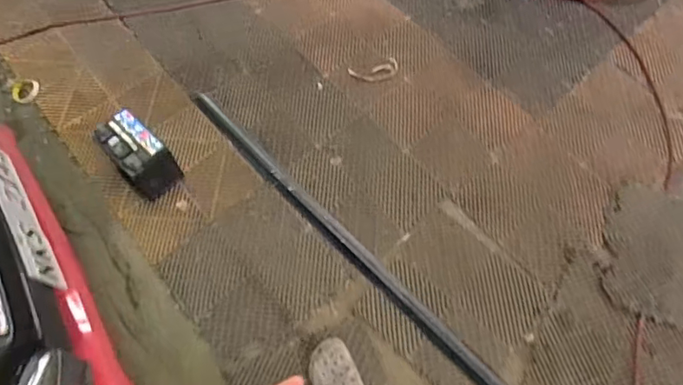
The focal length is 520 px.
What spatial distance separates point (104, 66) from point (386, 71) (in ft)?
3.208

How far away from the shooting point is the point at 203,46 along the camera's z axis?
1832 mm

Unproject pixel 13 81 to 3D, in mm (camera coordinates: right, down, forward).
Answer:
(-1110, -378, 1765)

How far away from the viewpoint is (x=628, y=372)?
53.63 inches

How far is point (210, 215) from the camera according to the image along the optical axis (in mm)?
1569

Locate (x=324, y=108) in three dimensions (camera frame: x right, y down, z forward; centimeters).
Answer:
(-5.7, -28.1, 170.6)

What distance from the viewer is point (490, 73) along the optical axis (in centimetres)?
175.7

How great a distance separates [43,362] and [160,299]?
59.6cm

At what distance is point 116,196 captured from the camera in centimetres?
155.4

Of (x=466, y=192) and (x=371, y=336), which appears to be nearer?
(x=371, y=336)

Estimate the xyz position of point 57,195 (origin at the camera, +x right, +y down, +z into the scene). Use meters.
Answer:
(-0.857, 0.006, 1.595)

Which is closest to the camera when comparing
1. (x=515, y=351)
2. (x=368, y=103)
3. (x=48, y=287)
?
(x=48, y=287)

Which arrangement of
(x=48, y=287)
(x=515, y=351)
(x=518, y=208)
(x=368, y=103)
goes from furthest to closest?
(x=368, y=103) > (x=518, y=208) > (x=515, y=351) > (x=48, y=287)

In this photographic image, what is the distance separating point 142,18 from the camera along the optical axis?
186.8 centimetres

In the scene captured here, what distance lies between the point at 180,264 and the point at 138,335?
0.211m

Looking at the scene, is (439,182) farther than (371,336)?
Yes

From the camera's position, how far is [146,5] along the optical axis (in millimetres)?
1900

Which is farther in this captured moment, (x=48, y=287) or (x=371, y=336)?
(x=371, y=336)

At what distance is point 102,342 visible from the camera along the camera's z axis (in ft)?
3.996

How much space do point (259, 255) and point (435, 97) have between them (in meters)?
0.773

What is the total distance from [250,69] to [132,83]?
405mm

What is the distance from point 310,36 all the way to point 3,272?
49.46 inches

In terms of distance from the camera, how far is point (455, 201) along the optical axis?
1.562 m
